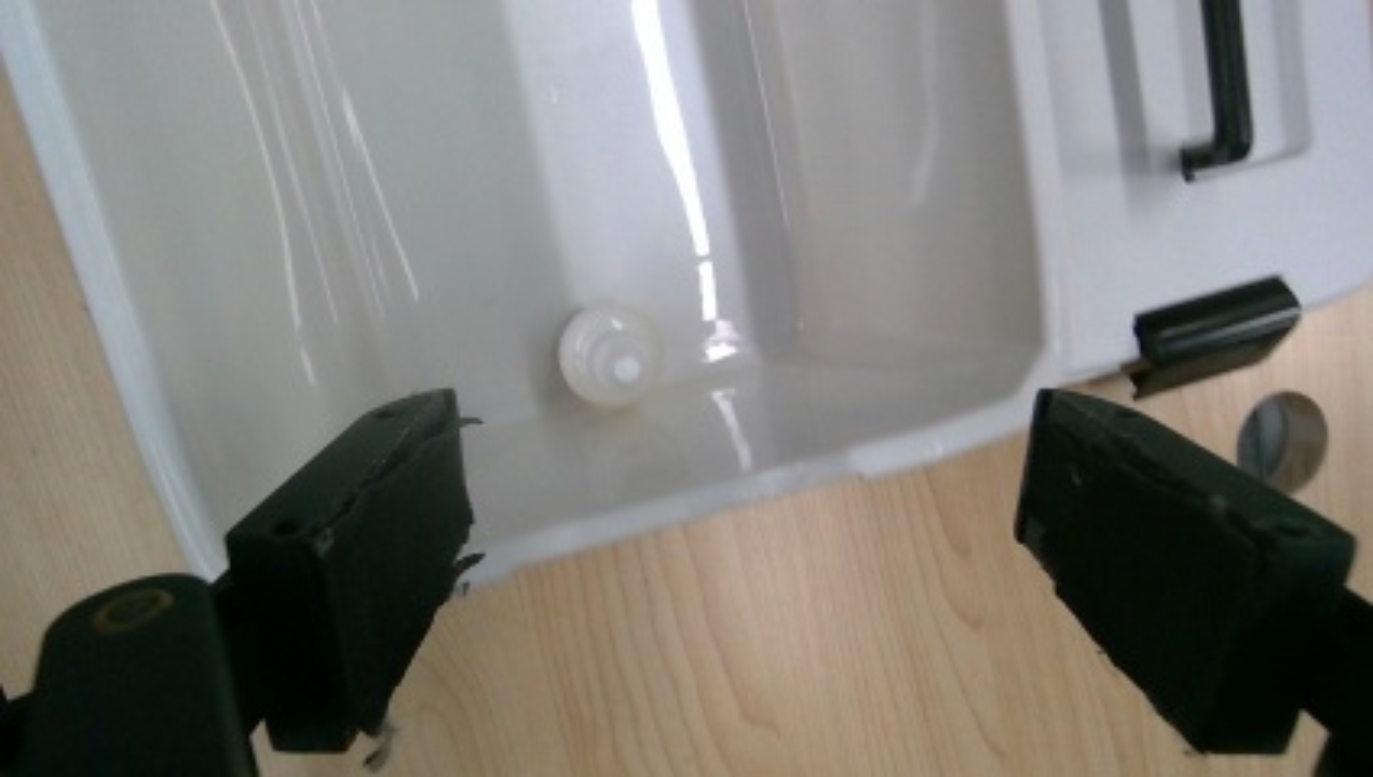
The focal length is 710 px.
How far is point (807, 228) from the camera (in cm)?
25.8
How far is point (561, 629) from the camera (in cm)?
26.4
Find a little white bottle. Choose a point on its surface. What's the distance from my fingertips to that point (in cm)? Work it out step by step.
Where the fingertips would meet: at (741, 429), depth ≈ 11.2 cm
Little white bottle: at (610, 354), depth ≈ 24.6 cm
Forward = object depth − fingertip depth = 24.6 − 11.2 = 13.4 cm
Right of the fingertips ≈ -3.5 cm
Down from the fingertips ≈ -1.8 cm
Distance = √(forward² + right² + down²) = √(13.4² + (-3.5)² + (-1.8)²) = 14.0 cm
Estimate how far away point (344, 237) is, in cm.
23.5
